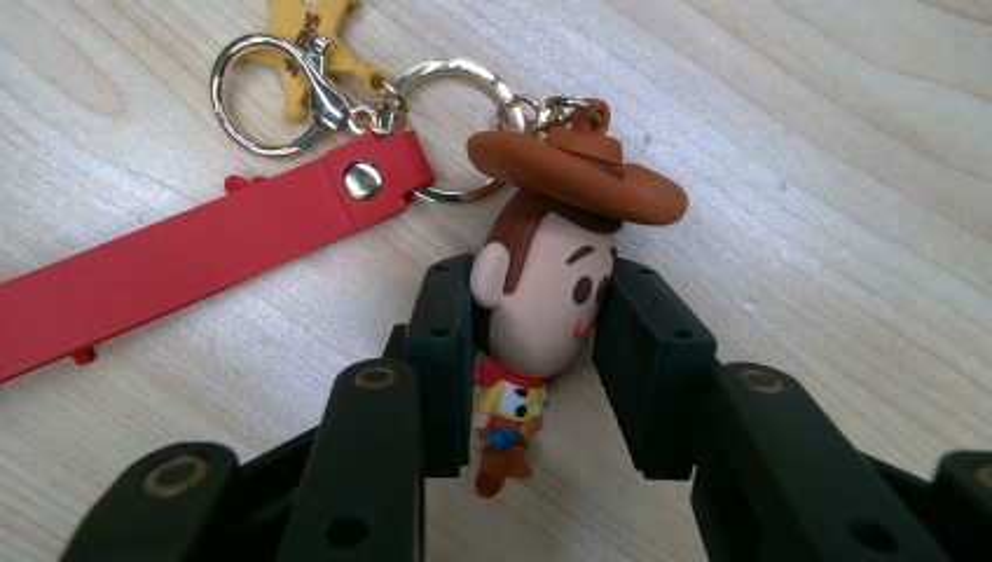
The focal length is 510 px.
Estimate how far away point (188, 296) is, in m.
0.10
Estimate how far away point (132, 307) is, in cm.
9.7
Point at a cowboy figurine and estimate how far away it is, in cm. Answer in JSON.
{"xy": [541, 265], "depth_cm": 8.4}
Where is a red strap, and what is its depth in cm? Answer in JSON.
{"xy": [122, 284], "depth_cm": 9.6}
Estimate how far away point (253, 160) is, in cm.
10.6
